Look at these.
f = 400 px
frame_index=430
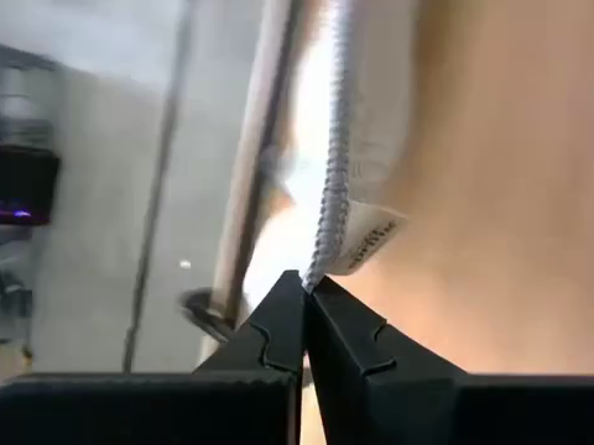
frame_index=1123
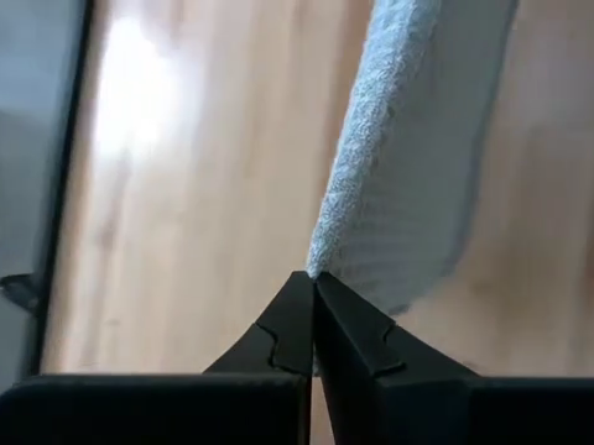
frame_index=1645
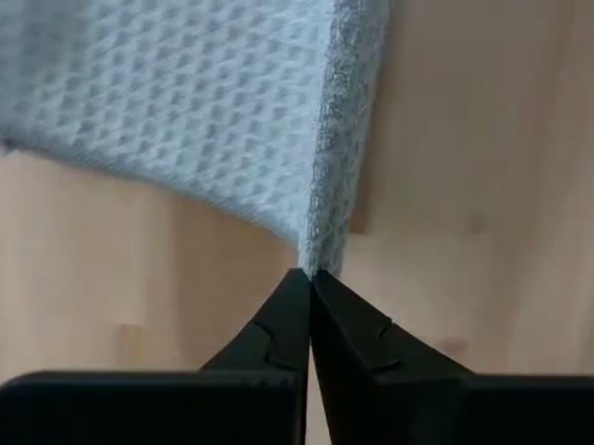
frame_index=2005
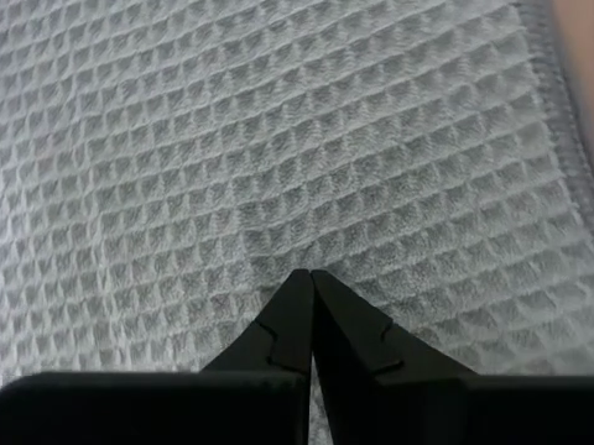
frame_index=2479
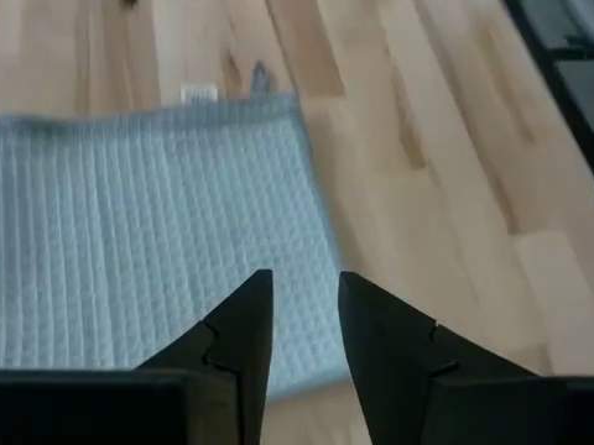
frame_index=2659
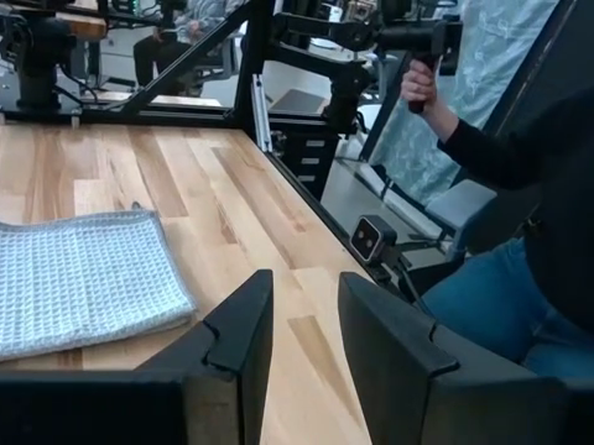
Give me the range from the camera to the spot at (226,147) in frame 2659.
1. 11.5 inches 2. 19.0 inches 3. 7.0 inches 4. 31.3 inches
4
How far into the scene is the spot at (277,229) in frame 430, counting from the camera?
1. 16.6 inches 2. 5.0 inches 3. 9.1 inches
1
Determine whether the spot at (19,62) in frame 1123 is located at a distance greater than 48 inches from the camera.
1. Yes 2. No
1
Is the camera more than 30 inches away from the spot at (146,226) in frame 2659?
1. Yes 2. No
2
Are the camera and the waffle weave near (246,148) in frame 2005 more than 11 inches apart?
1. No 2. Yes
1
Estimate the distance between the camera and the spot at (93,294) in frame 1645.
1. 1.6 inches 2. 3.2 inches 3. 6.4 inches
3
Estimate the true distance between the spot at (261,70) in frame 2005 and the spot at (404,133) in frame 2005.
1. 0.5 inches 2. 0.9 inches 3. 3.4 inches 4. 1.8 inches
4
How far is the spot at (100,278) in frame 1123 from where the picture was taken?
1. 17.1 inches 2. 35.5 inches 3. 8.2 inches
1
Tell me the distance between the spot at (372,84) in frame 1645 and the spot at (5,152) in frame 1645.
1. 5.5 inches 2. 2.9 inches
1
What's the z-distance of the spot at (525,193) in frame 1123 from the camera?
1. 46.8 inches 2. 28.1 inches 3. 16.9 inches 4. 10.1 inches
4
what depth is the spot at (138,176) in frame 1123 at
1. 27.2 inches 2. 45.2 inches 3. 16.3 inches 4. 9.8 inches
3
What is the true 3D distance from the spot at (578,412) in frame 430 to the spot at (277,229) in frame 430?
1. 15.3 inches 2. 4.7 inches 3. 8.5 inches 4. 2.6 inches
1
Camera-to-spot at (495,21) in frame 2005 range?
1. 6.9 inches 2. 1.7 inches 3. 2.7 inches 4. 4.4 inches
4
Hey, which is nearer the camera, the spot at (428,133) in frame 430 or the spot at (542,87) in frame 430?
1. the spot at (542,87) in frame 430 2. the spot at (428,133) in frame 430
1
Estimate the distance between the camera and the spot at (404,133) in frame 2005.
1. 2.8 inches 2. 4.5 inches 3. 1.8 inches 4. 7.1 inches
2
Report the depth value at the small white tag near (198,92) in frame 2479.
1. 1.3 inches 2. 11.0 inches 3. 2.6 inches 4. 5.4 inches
2
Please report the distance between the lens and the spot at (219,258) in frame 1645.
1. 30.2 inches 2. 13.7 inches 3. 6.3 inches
3
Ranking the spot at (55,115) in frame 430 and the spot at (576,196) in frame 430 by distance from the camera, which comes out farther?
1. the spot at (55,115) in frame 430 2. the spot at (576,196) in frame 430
1
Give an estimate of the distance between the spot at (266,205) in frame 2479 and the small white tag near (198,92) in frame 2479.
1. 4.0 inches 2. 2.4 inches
1
